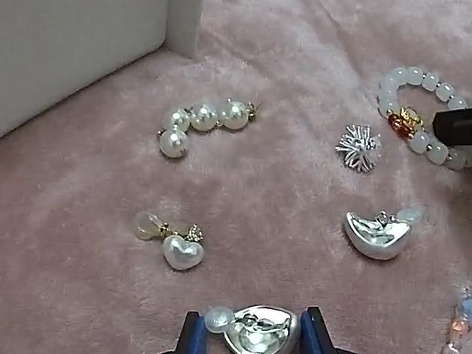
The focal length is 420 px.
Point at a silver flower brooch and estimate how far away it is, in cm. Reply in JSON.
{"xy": [359, 148], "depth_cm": 17.4}
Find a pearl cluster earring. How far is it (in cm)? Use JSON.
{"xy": [206, 124], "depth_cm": 16.8}
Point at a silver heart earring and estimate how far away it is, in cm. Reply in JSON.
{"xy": [261, 342], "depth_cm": 12.2}
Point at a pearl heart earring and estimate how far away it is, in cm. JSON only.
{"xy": [178, 243], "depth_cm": 13.6}
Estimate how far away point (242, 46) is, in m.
0.21
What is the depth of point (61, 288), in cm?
12.3
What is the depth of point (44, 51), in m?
0.14
